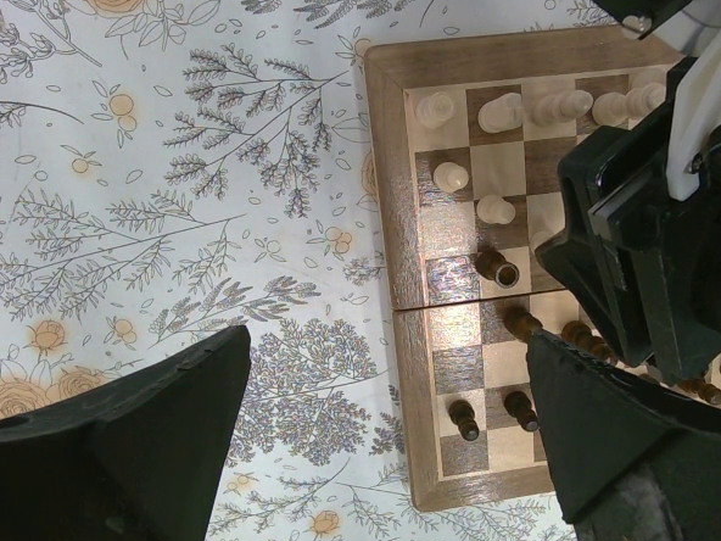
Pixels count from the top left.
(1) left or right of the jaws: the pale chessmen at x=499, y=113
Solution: Right, as far as I can tell.
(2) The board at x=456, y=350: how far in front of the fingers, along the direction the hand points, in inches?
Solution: Close to 2.8 in.
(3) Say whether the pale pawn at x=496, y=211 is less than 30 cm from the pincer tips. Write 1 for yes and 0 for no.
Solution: 1
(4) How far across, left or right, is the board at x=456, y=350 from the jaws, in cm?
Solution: Maybe 4.1 cm to the right.
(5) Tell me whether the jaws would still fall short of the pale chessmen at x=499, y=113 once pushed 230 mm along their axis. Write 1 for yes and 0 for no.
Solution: 0
